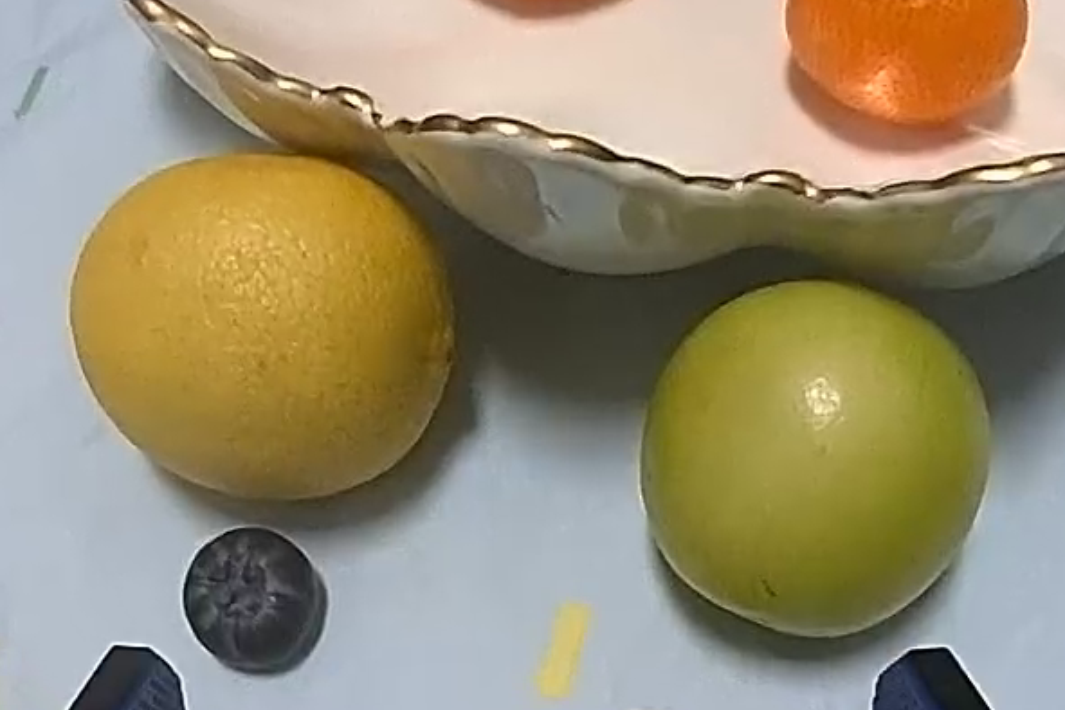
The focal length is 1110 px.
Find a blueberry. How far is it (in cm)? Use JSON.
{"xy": [254, 599], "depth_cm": 16.0}
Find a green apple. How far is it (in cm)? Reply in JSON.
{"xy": [815, 436], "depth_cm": 13.0}
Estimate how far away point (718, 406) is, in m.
0.136
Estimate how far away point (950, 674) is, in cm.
10.5
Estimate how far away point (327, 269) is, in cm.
14.8
